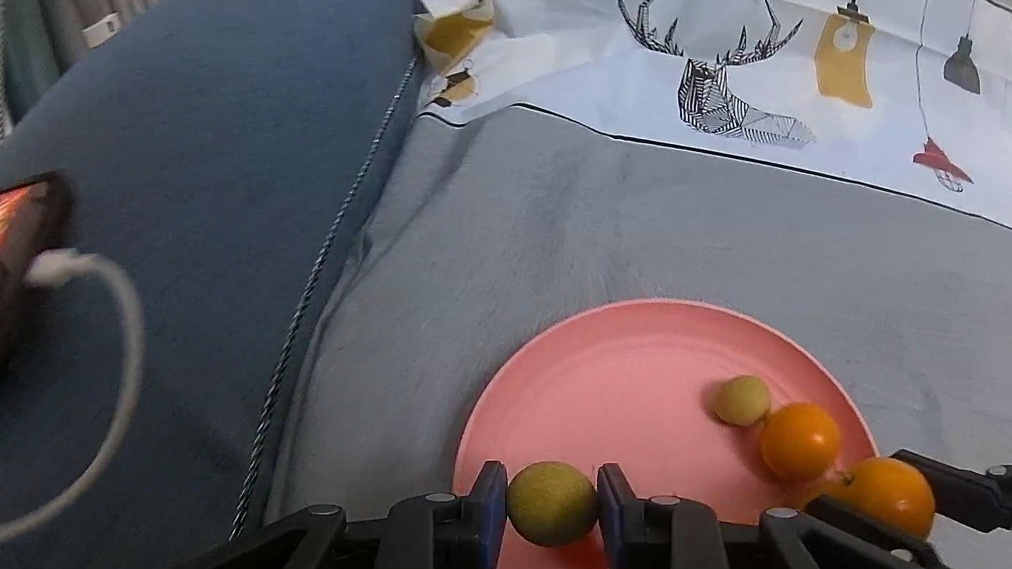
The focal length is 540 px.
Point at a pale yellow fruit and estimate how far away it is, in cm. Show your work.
Location: (742, 399)
Edges: (740, 375), (740, 427)
Apparent size = 427 - 375 = 52 px
True size ≈ 2.5 cm
Depth = focal length · true size / apparent size = 540 · 2.5 / 52 = 26.0 cm
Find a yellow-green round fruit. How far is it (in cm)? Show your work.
Location: (552, 503)
Edges: (552, 461), (552, 547)
Apparent size = 547 - 461 = 86 px
True size ≈ 2.3 cm
Depth = focal length · true size / apparent size = 540 · 2.3 / 86 = 14.4 cm
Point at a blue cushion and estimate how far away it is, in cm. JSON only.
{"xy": [209, 153], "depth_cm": 17.3}
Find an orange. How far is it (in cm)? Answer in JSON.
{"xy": [890, 495], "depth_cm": 15.1}
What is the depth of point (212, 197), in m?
0.171
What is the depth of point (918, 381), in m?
0.277
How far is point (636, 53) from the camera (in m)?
0.441
